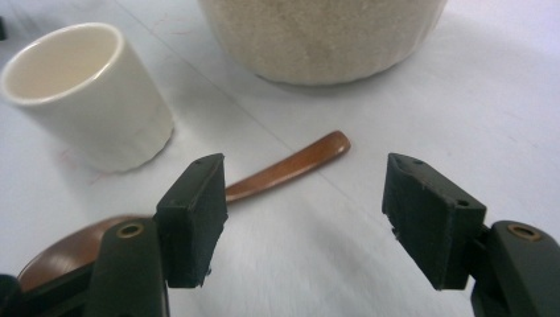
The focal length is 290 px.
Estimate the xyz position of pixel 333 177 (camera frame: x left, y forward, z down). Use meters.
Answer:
(-0.031, 0.165, 0.011)

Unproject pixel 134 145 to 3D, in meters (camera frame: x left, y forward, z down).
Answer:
(0.086, 0.169, -0.007)

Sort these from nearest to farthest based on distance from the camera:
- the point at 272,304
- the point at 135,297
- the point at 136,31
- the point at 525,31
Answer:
the point at 135,297 → the point at 272,304 → the point at 525,31 → the point at 136,31

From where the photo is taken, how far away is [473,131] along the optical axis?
0.556ft

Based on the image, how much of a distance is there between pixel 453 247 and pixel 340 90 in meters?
0.15

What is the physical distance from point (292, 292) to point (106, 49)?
171mm

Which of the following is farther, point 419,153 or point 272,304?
point 419,153

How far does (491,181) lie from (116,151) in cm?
20.9

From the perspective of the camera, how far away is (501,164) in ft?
0.51

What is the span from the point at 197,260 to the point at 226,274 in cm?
7.9

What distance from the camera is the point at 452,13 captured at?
231 millimetres

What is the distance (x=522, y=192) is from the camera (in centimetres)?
14.6

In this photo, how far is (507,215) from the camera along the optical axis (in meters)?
0.14

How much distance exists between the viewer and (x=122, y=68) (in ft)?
0.47

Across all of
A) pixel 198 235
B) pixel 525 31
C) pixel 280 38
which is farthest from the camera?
pixel 525 31

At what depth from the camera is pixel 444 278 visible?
7.1 cm

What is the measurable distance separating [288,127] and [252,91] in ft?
0.15

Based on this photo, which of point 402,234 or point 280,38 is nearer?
point 402,234

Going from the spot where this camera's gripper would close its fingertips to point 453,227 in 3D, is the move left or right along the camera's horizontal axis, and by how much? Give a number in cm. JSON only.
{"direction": "right", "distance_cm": 3.2}

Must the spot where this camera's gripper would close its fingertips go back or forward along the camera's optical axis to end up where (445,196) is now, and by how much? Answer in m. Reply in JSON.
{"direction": "back", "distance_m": 0.042}

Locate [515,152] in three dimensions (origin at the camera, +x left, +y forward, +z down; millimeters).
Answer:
(-132, 159, -3)

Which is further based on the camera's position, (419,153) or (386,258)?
(419,153)

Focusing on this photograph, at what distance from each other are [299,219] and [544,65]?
19.4 cm

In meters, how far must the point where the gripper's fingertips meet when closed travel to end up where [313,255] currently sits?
0.05

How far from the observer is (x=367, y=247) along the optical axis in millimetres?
142

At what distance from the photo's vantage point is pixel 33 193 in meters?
0.19

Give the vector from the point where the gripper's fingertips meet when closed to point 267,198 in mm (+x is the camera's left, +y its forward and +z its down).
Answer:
(16, 51, 17)
